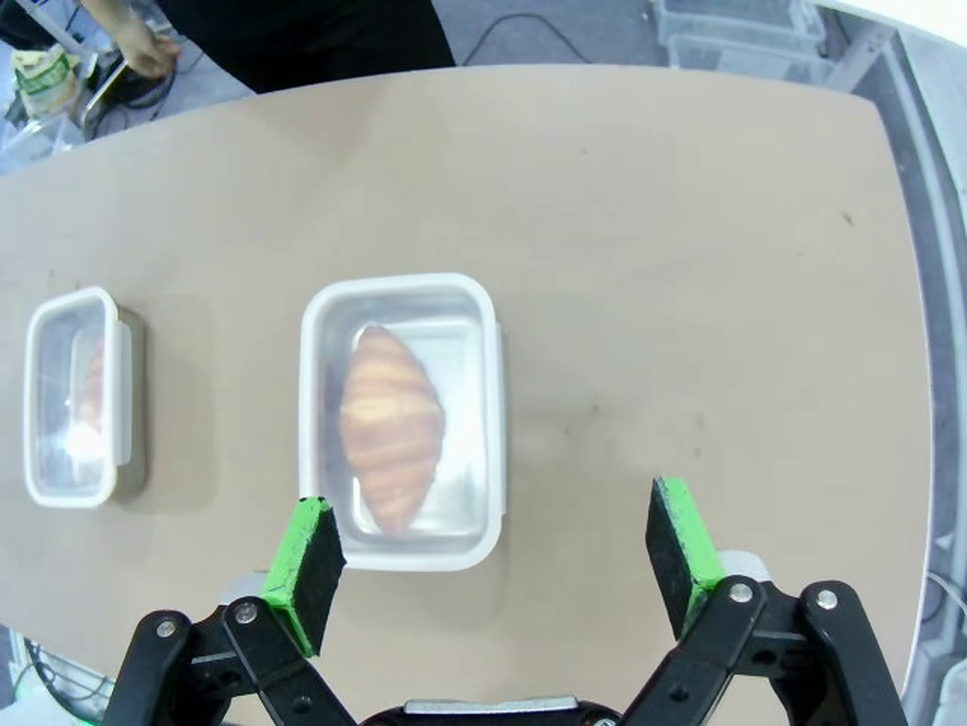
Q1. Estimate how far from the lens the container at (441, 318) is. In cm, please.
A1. 40.3

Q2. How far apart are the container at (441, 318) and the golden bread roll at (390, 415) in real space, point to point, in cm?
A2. 8.6

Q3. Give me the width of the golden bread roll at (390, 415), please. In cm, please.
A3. 7.1

